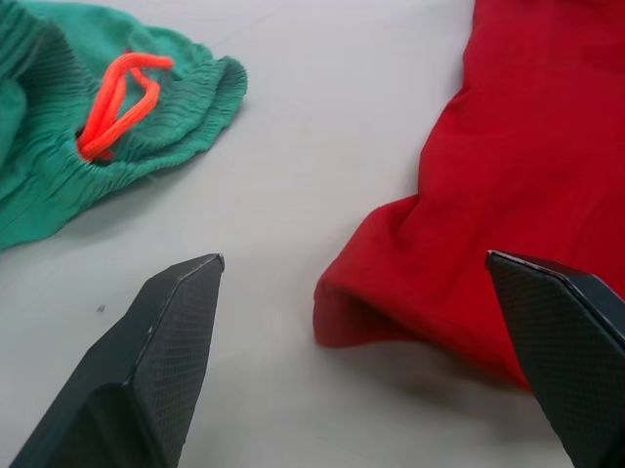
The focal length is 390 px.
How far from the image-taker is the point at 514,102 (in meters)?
0.18

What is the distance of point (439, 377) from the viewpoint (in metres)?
0.11

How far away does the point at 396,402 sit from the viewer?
112 mm

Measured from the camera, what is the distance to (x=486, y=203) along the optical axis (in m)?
0.14

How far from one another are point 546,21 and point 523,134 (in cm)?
10.9

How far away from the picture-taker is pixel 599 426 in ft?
0.20

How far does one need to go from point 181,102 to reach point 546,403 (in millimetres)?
198

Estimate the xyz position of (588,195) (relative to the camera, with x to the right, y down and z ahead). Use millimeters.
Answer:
(105, -14, 141)

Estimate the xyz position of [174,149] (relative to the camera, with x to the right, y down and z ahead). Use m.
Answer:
(-0.066, -0.040, 0.188)

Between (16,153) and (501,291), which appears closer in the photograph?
(501,291)

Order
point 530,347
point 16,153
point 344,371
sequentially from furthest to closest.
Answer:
1. point 16,153
2. point 344,371
3. point 530,347

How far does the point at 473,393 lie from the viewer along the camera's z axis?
0.11m

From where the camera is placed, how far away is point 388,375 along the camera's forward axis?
0.12 meters

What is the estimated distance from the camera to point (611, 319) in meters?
0.06

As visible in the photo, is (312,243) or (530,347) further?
(312,243)

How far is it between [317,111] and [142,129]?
3.65 inches

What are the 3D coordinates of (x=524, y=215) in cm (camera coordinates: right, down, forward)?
(7.9, -0.6, 13.9)

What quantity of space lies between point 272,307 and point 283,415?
0.04 meters

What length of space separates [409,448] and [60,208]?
16.2cm

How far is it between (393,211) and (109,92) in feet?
0.42

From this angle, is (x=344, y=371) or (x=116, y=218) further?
(x=116, y=218)

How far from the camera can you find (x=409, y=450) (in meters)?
0.10

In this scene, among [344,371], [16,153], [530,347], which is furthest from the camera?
[16,153]
